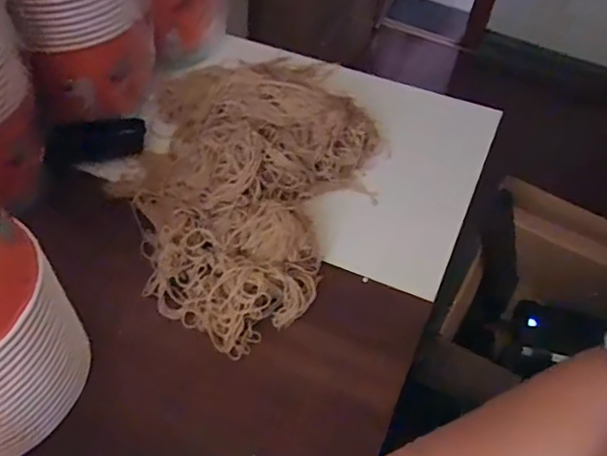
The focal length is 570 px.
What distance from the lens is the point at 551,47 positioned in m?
2.200

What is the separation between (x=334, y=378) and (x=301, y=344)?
0.044 meters

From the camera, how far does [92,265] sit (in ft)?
2.194

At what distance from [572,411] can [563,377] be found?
1.04 inches

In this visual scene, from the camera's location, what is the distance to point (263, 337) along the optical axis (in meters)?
0.536

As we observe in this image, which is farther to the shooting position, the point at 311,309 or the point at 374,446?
the point at 311,309

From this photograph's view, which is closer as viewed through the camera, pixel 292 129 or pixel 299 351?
pixel 299 351

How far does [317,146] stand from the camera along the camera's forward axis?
25.50 inches

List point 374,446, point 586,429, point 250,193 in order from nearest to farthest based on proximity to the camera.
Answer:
point 586,429 → point 374,446 → point 250,193

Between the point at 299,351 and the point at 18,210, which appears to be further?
the point at 18,210

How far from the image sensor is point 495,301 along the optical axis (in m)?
0.743

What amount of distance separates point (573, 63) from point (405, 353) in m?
2.100

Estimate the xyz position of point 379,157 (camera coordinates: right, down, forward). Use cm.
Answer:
(9.3, -8.6, 68.8)

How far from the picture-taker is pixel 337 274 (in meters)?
0.587

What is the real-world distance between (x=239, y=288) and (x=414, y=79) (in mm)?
2158

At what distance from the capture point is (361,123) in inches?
28.05

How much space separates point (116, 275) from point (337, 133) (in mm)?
309

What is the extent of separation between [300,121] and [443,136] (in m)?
0.314

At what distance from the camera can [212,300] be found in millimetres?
534

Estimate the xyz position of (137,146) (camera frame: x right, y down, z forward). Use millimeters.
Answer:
(-205, -101, 703)

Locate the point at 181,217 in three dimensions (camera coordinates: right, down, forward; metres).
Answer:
(-0.126, -0.011, 0.591)

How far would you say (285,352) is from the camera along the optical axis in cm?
53.1

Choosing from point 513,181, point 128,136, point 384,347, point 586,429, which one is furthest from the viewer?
point 513,181
